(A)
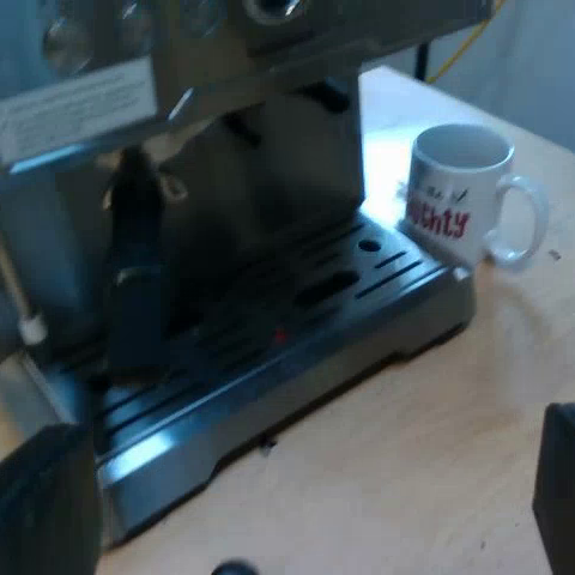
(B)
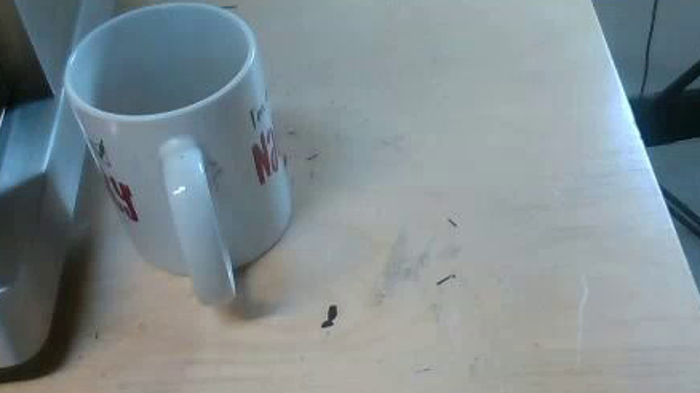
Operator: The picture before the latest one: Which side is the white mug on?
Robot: right
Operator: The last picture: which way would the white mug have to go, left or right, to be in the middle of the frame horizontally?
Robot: right
